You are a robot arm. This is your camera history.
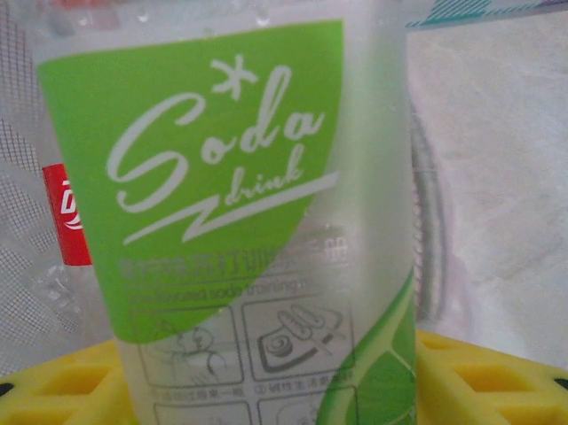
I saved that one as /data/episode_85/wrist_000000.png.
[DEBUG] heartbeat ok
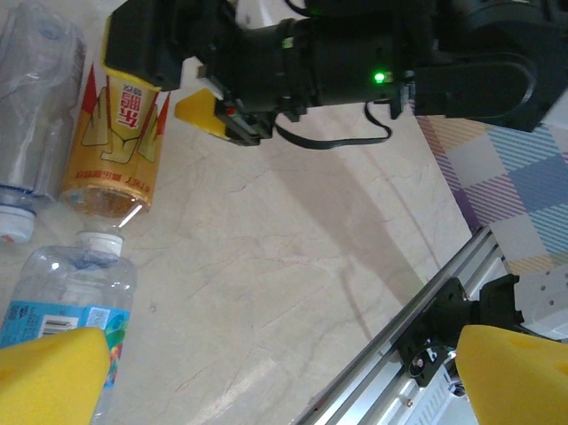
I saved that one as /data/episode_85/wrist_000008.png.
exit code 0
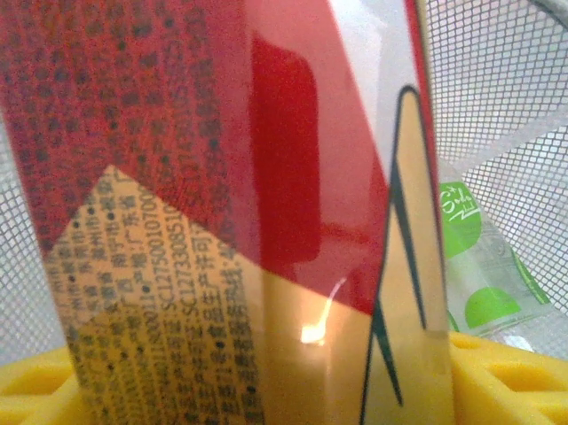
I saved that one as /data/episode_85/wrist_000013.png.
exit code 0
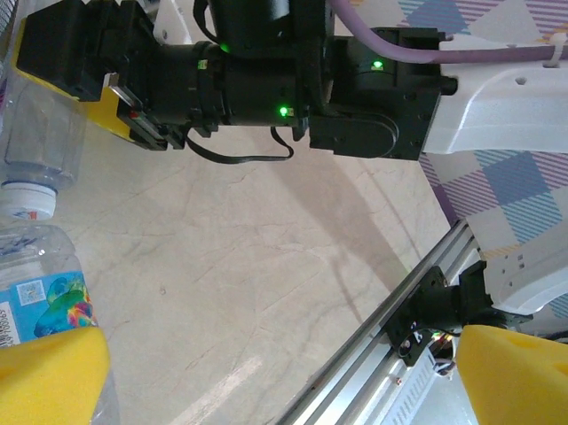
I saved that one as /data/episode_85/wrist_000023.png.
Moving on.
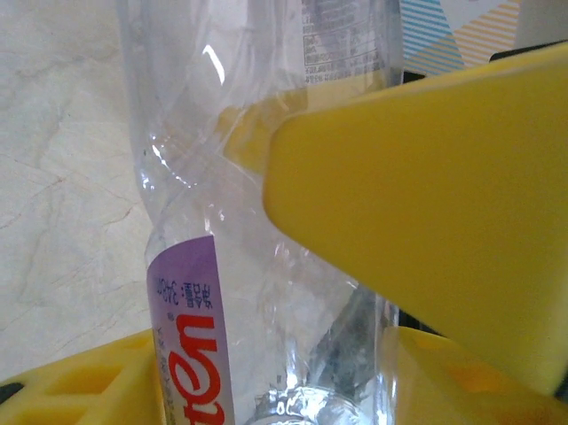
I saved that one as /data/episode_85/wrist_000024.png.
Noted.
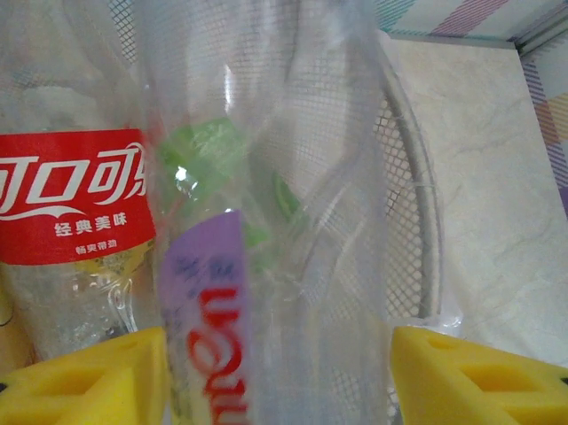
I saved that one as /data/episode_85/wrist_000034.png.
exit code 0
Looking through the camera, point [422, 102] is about 21.1 in away.
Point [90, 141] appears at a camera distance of 4.9 in.
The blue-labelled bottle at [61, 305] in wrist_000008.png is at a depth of 7.9 in.
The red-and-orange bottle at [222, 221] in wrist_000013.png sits 2.0 in from the camera.
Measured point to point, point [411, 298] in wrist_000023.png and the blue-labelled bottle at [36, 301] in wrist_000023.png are 19.0 in apart.
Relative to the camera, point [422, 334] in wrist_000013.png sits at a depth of 2.4 in.
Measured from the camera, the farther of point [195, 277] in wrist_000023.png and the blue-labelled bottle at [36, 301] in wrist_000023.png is point [195, 277] in wrist_000023.png.
